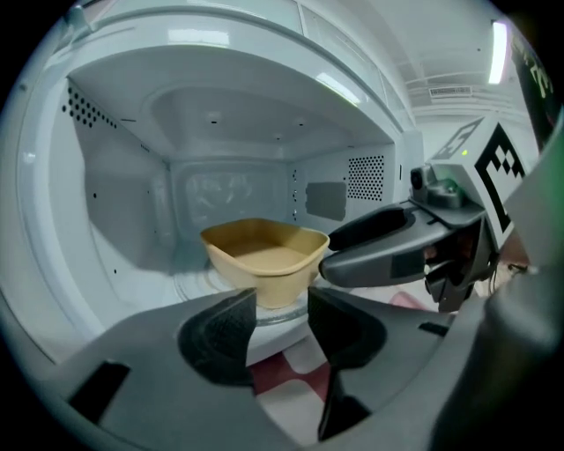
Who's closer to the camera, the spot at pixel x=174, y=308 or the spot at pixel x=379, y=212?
The spot at pixel x=174, y=308
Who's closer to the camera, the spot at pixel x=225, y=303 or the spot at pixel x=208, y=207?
The spot at pixel x=225, y=303
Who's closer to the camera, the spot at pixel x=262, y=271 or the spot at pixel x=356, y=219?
The spot at pixel x=262, y=271
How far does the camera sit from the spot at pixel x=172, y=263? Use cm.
16.7 cm
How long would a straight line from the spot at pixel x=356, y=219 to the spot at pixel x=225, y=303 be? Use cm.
16.1 cm
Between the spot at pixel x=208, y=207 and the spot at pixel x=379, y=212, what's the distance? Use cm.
30.8 cm
